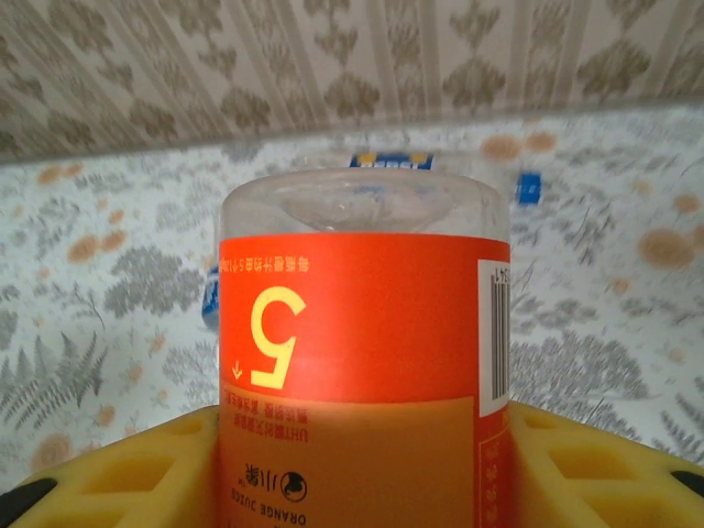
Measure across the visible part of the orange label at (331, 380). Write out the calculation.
Actual size: about 5.0 cm
Opposite edges: (221, 380), (506, 380)
Size in the image = 506 - 221 = 285 px
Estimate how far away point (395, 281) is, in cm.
6.5
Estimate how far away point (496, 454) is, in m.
0.07
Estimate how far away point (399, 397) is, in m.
0.06
